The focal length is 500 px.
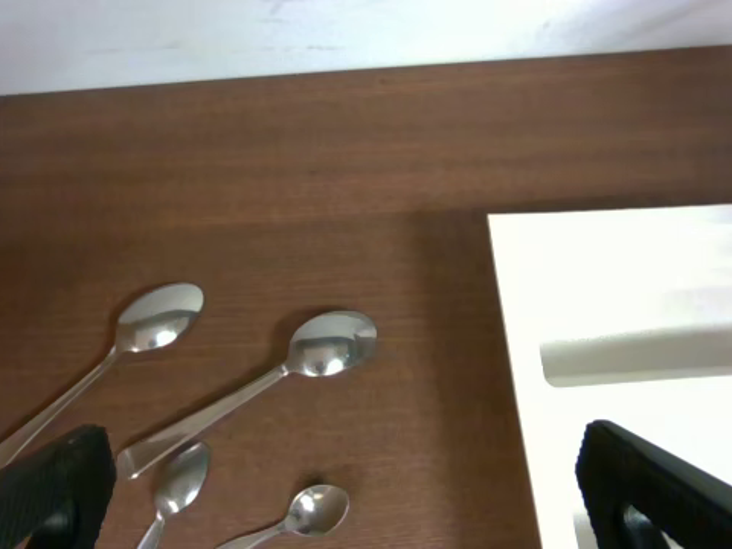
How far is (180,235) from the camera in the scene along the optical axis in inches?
14.65

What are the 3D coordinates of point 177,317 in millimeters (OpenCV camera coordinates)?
(-131, 30, 339)

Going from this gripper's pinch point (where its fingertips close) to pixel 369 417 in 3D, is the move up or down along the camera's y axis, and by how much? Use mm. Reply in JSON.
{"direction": "down", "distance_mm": 59}

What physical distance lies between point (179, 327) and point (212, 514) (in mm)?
122

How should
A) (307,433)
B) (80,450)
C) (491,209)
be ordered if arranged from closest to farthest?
1. (80,450)
2. (307,433)
3. (491,209)

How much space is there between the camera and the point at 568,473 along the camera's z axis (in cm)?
30.7

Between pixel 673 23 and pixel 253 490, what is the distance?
1.663 feet

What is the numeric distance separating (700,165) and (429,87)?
0.760 ft

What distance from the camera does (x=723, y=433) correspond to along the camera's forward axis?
322mm

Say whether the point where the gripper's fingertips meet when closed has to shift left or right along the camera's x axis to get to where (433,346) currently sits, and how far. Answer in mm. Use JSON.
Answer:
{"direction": "right", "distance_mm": 50}

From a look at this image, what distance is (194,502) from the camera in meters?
0.299

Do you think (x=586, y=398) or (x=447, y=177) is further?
(x=447, y=177)

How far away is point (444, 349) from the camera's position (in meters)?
0.342

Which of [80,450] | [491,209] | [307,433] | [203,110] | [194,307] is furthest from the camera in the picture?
[203,110]

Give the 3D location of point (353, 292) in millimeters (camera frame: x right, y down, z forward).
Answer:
(-10, 13, 357)

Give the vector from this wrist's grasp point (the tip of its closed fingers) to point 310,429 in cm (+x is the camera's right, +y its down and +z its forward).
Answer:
(-3.2, 6.6, 22.4)

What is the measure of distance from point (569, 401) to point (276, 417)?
0.180 m

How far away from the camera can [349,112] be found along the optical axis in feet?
1.389

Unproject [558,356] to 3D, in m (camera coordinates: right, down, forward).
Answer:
(0.131, 0.056, 0.342)

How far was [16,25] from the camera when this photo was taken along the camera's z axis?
0.372 metres

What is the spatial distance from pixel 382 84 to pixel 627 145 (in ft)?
0.698

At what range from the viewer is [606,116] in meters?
0.427

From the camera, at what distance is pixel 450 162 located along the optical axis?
1.329ft

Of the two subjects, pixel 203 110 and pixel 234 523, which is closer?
pixel 234 523

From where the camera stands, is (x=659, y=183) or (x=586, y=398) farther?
(x=659, y=183)

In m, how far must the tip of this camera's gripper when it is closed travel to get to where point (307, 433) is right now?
0.235

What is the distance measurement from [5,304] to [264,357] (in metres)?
0.195
